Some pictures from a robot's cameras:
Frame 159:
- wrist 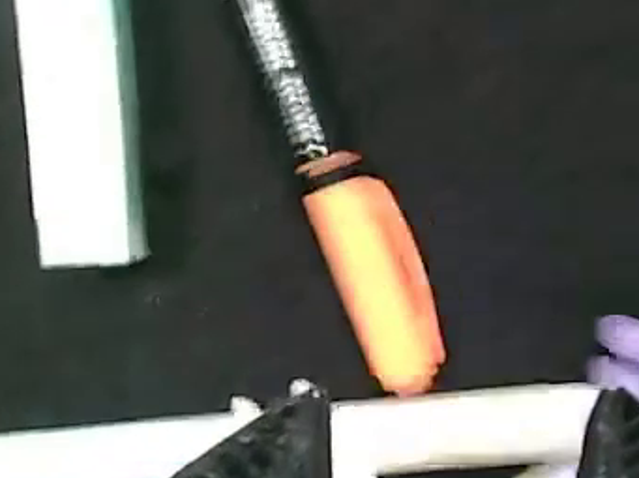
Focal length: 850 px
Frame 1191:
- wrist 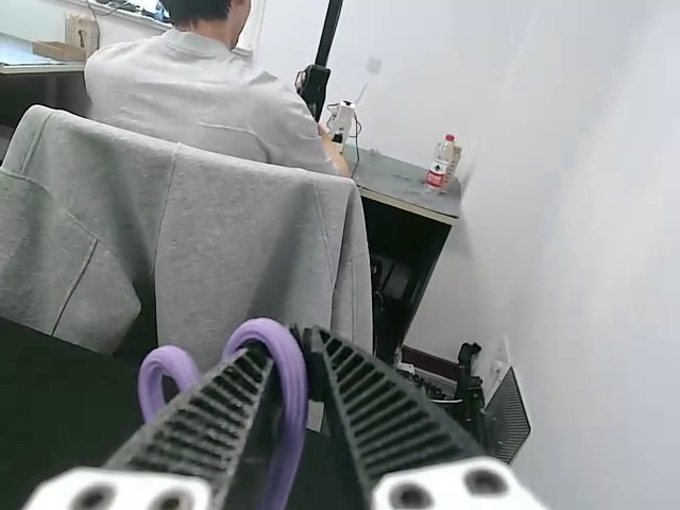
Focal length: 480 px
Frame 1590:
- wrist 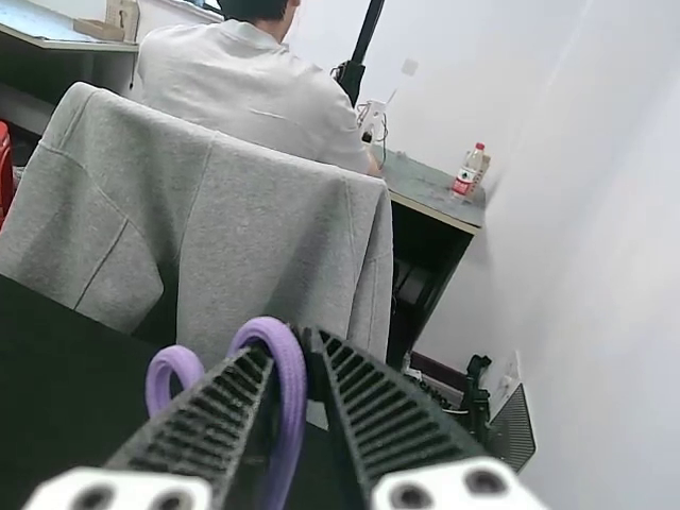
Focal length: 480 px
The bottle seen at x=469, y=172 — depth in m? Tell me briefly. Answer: Approximately 1.831 meters.
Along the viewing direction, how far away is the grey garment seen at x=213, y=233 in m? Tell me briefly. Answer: Estimated at 0.679 meters.
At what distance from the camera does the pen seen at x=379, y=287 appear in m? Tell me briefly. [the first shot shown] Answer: The pen seen at x=379, y=287 sits about 0.176 meters away.
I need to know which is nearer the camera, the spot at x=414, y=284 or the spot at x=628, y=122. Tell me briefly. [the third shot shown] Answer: The spot at x=628, y=122 is in front.
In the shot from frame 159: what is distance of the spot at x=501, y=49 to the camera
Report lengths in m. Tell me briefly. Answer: 0.182 meters.
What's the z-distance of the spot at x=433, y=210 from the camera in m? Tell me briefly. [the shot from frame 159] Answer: 0.180 meters.
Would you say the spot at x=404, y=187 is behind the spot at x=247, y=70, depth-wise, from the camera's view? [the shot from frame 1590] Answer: yep
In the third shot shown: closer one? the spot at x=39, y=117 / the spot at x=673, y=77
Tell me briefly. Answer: The spot at x=673, y=77 is closer to the camera.
